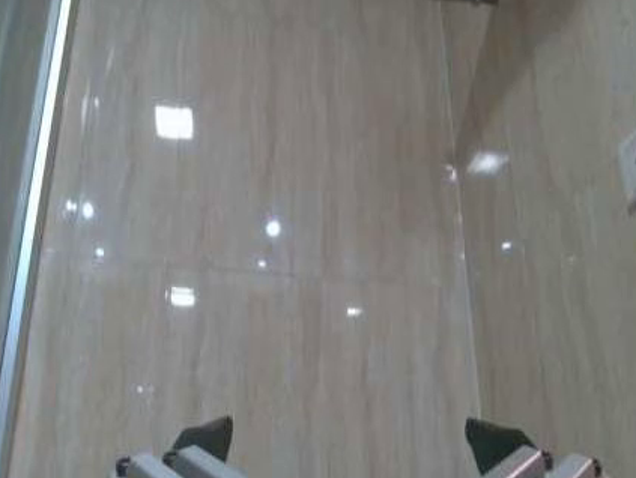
deeper object, the spot at 242,260 vs the spot at 56,450 = the spot at 242,260
estimated 3D distance, the spot at 615,124 to the spot at 311,465 = 0.82 m
viewer distance to the spot at 468,399 = 1.26 m
distance between the spot at 56,450 and the spot at 242,260 = 0.51 m
farthest of the spot at 260,68 and the spot at 615,124 = the spot at 260,68
the spot at 311,465 range from camera = 1.12 m
